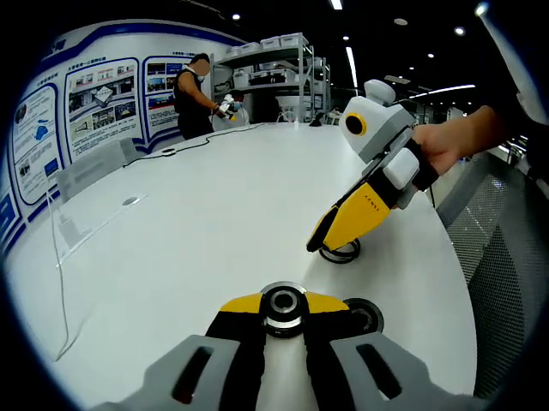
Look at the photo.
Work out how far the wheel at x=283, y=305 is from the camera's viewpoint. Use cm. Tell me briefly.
Looks like 11.5 cm.
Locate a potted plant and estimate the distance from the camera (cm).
I don't see any potted plant in this image.
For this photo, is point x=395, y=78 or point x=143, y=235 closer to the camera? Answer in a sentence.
Point x=143, y=235 sits closer.
